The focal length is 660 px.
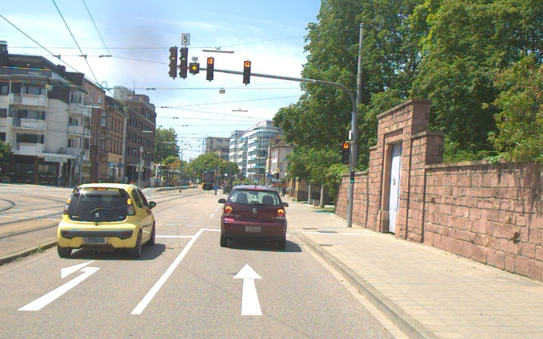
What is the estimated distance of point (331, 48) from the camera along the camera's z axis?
37904 mm

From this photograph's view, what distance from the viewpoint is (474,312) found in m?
7.57

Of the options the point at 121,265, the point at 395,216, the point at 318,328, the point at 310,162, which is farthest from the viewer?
the point at 310,162

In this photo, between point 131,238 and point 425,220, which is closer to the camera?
point 131,238

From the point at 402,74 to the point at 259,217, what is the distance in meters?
21.6

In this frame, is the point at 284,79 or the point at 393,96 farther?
the point at 393,96

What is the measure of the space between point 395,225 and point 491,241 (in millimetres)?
8807

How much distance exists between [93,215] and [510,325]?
337 inches

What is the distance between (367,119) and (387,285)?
23.3 metres

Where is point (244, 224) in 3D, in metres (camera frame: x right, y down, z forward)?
(-0.61, 1.22, 15.19)

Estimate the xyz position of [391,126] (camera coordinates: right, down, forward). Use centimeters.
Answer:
(391, -135, 2161)

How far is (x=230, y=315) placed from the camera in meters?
7.64

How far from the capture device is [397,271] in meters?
11.2

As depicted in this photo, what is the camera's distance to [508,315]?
7495 mm

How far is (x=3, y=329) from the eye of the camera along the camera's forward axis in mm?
6736

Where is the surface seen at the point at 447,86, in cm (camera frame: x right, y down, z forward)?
(646, -292, 2435)

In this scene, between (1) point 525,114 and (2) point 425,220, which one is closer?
(1) point 525,114

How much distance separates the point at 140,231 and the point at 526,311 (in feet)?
25.8

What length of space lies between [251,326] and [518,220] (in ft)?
20.9

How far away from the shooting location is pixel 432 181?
16835mm

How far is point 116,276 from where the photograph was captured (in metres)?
10.6

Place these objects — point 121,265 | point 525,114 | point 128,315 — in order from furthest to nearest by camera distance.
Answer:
point 121,265 → point 525,114 → point 128,315

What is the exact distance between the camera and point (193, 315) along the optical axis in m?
7.71
